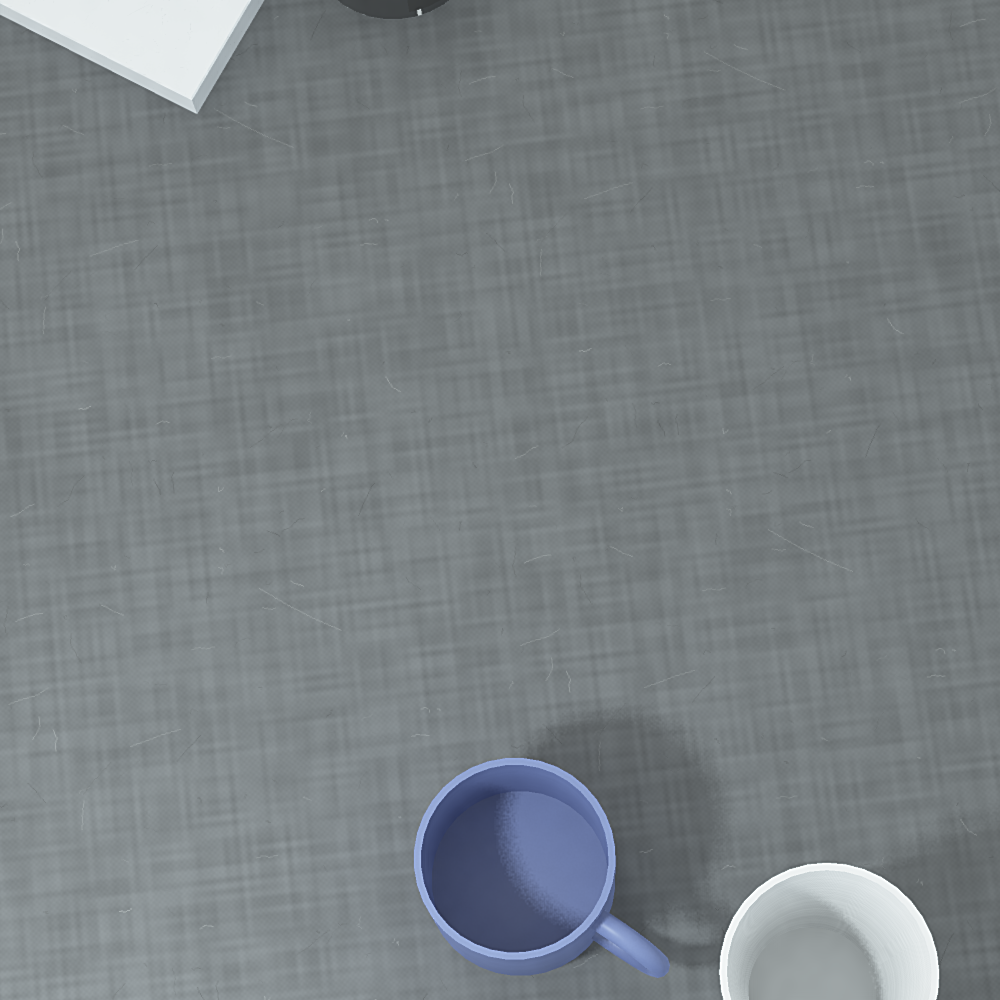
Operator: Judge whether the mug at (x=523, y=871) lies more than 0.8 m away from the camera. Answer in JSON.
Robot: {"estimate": true}
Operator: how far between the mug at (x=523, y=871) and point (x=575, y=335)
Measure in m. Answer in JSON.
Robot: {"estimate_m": 0.26}
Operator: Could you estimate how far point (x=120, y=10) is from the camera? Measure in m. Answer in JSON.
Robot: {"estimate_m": 1.47}
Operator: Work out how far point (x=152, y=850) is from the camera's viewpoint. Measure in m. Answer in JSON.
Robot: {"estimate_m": 1.40}
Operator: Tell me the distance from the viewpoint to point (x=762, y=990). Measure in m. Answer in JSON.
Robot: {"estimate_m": 1.37}
